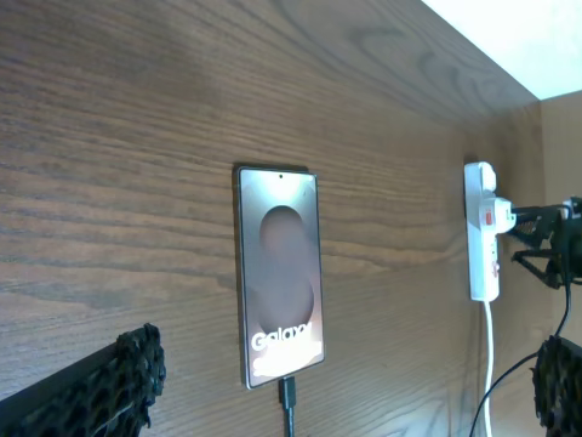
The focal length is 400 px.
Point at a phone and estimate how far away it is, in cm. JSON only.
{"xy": [279, 248], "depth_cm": 30.9}
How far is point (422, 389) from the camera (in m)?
0.472
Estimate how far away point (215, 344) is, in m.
0.274
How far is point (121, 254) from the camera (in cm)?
23.2
